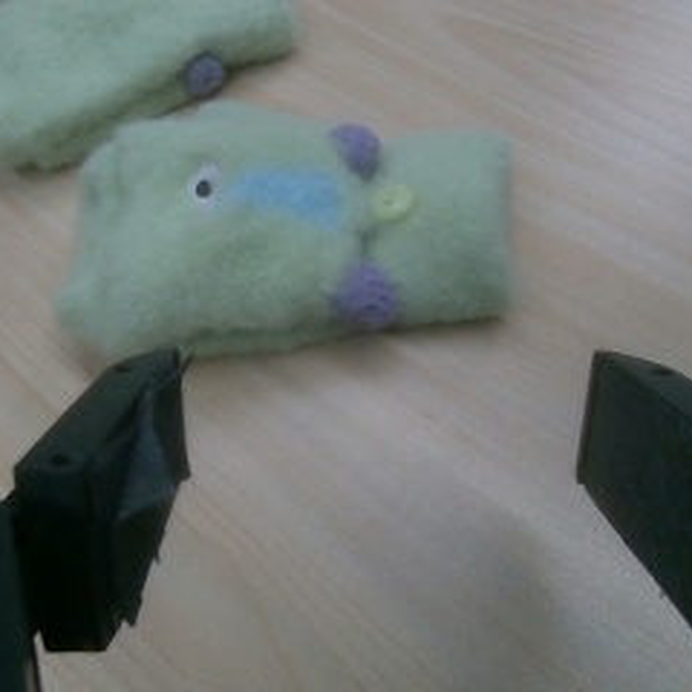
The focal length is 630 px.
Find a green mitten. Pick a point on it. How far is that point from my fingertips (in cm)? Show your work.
Where the fingertips would meet: pixel (374, 382), depth ≈ 11.2 cm
Green mitten: pixel (281, 234), depth ≈ 14.7 cm
Forward = object depth − fingertip depth = 14.7 − 11.2 = 3.5 cm
Right of the fingertips ≈ -1.9 cm
Down from the fingertips ≈ -3.2 cm
Straight-line distance = √(forward² + right² + down²) = √(3.5² + (-1.9)² + (-3.2)²) = 5.1 cm
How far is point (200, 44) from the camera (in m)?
0.196
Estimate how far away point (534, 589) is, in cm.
12.3
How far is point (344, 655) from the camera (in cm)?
12.0
